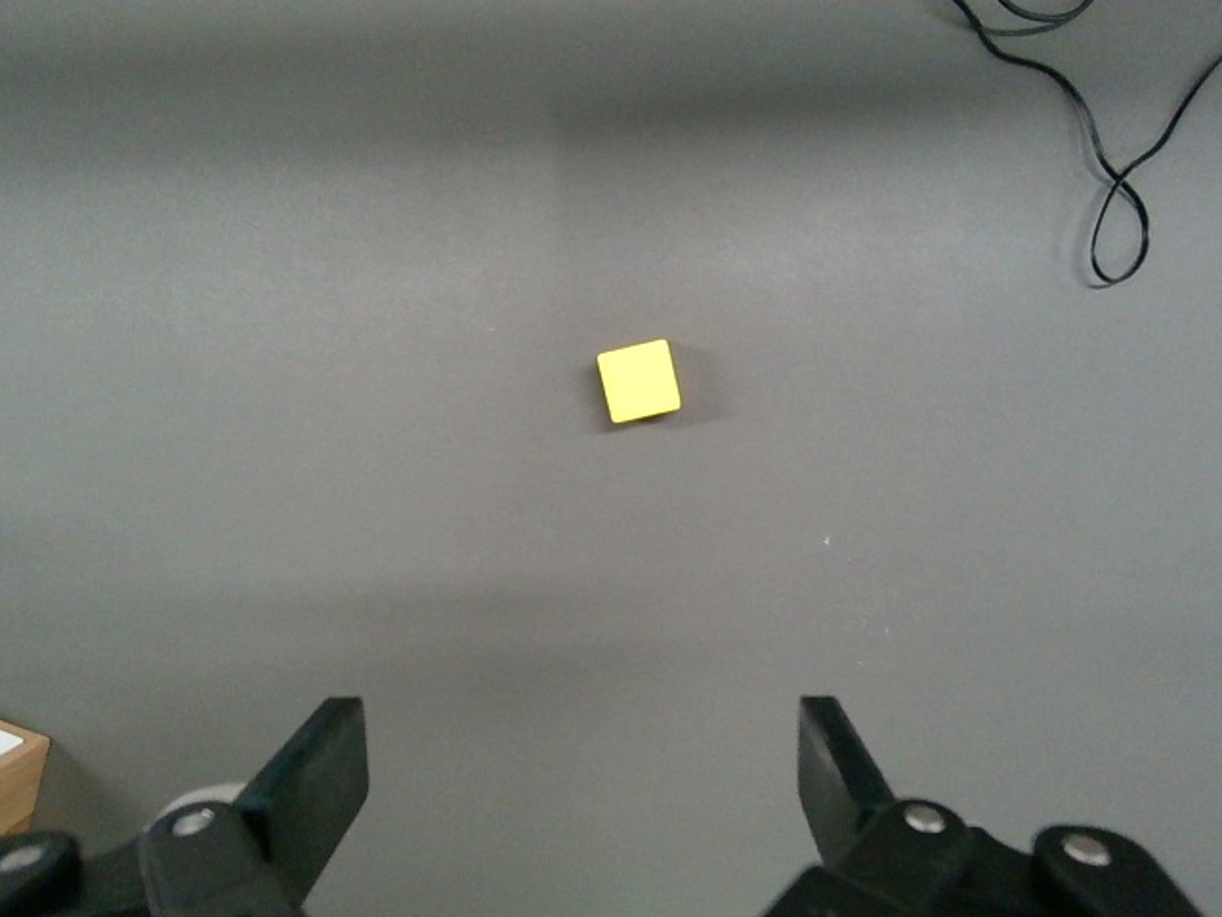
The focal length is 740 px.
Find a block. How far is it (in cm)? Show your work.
Location: (636, 383)
Opposite edges: (631, 343), (646, 420)
Span in the image = sqrt((646 - 631)^2 + (420 - 343)^2) = 78 px
Physical span: about 5.4 cm
Distance from the camera = focal length * physical span / span in the image = 740 * 5.4 / 78 = 51.2 cm
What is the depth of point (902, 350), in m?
0.549
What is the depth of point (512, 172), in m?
0.554
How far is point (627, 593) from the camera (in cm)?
58.5
